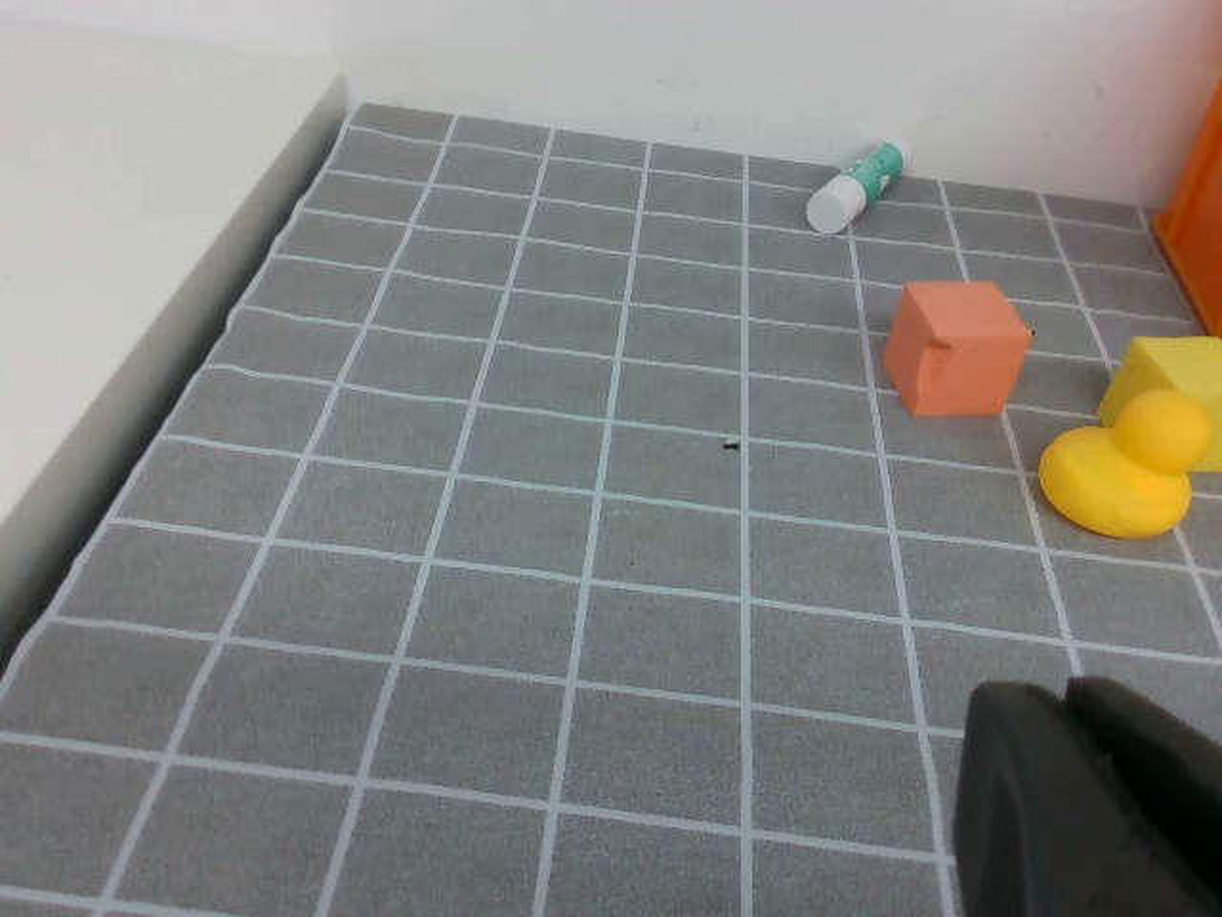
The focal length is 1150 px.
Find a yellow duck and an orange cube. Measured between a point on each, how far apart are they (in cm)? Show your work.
Yellow duck: pixel (1117, 482), depth ≈ 38.0 cm
Orange cube: pixel (957, 344), depth ≈ 40.9 cm
Gap across the image ≈ 6.5 cm
Depth gap = 40.9 - 38.0 = 2.9 cm
Distance = √(gap across the image² + depth gap²) = √(6.5² + 2.9²) = 7.1 cm
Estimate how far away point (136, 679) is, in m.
0.308
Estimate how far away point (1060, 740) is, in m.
0.096
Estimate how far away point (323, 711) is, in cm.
30.6
